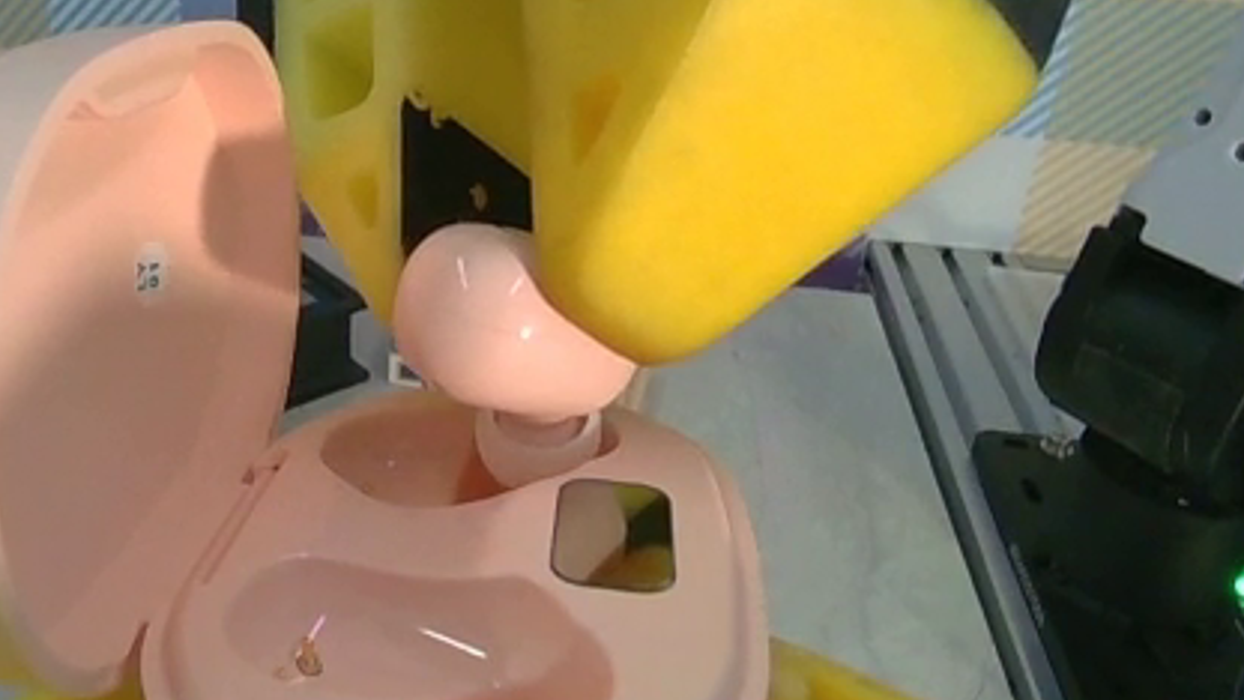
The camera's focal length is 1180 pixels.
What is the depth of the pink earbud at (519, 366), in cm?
9.2
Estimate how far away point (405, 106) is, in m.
0.10
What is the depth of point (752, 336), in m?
0.62
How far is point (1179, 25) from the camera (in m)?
0.65
